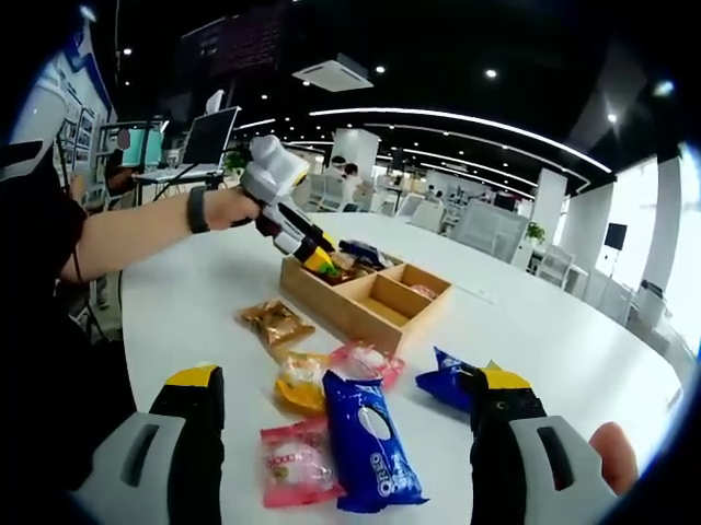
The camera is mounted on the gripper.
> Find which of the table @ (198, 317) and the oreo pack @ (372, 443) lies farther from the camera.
table
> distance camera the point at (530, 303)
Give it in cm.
47.9
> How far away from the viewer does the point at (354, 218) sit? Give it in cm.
99.9
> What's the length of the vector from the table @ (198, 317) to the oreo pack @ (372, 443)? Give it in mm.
234
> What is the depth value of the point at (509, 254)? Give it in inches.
40.5
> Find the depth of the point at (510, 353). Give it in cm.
27.4
